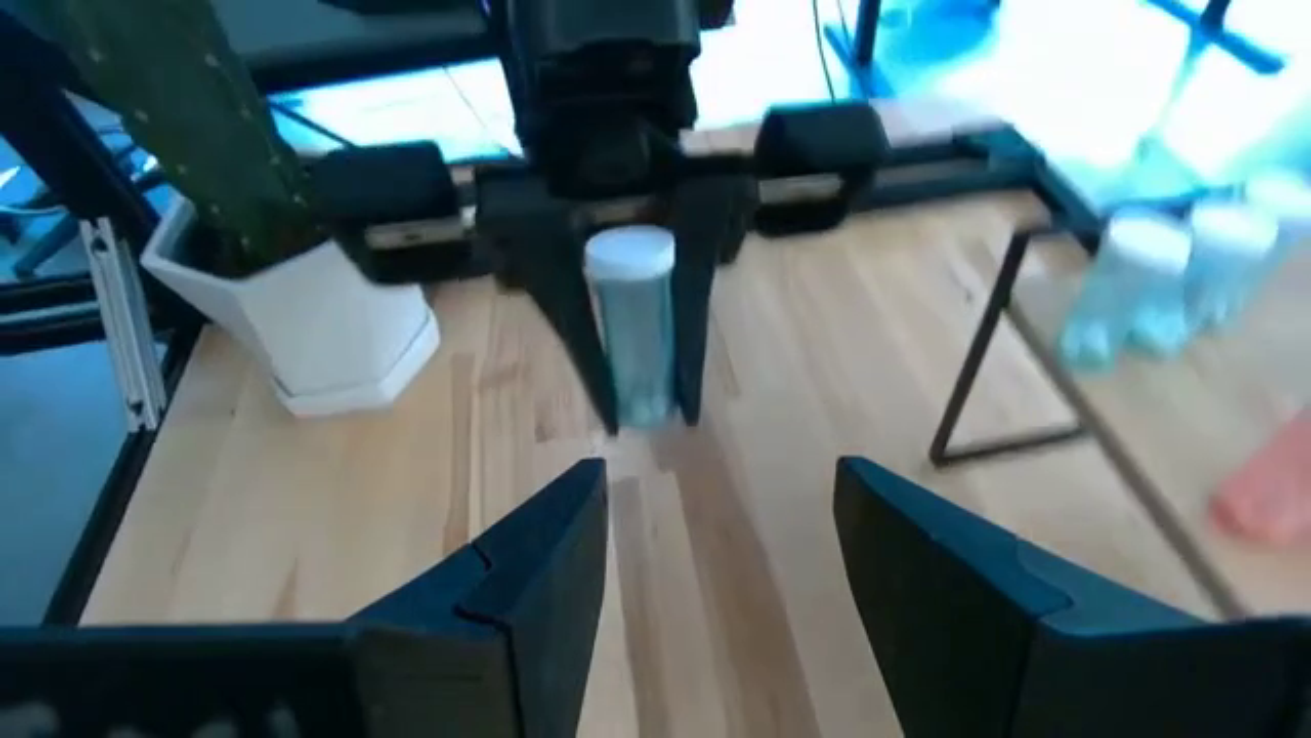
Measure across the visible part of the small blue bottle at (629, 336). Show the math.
Actual size ≈ 6.4 cm
Edge pixels: (629, 226), (629, 425)
Size in the image = 425 - 226 = 199 px
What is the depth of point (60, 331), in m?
0.53
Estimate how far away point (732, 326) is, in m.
0.51
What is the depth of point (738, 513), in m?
0.40
